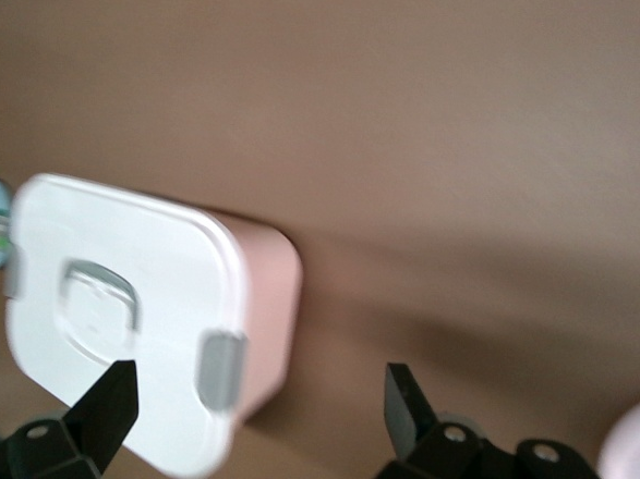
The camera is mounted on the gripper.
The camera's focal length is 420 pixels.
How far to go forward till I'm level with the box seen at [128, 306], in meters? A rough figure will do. 0.22 m
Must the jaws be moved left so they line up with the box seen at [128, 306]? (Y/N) Y
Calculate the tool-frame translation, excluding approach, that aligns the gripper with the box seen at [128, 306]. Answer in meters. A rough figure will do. left: 0.14 m / down: 0.05 m
